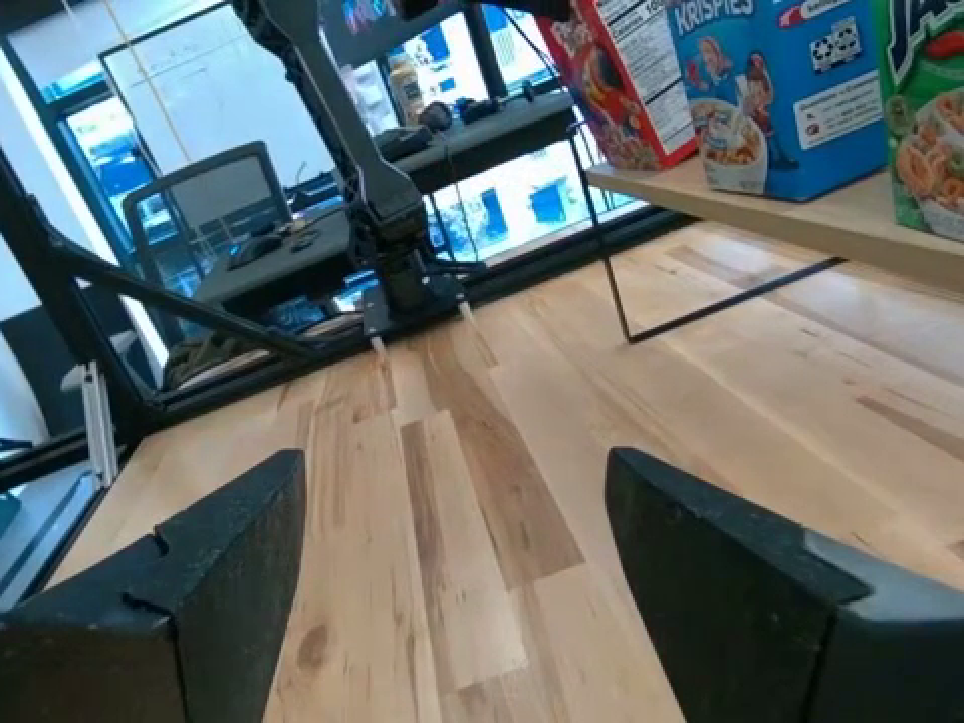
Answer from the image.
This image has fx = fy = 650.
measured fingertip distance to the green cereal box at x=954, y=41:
17.3 centimeters
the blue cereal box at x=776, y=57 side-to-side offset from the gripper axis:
right by 12.7 centimeters
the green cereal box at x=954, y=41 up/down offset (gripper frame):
up by 7.4 centimeters
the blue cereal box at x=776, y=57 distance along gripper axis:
16.9 centimeters
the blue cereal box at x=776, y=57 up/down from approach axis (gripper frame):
up by 7.7 centimeters
